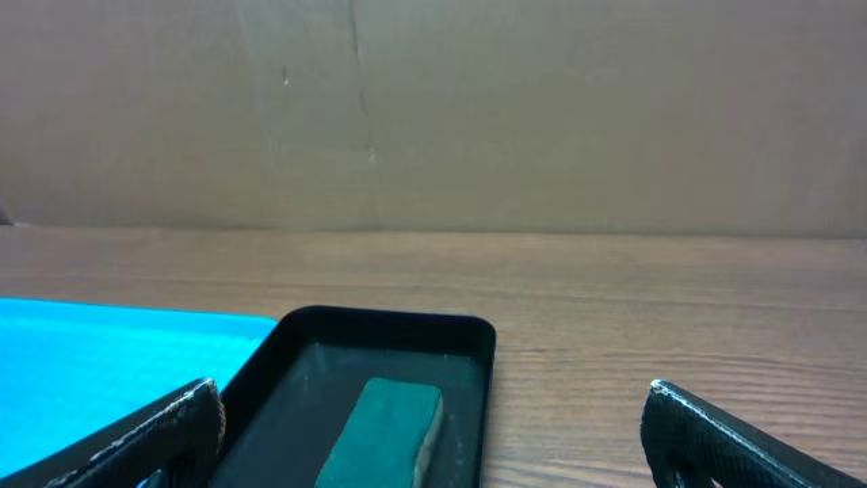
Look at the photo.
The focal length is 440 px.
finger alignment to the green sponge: 30 mm left, 157 mm down
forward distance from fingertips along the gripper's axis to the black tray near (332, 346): 259 mm
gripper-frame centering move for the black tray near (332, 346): 92 mm left, 187 mm down
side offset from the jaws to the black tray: 92 mm left
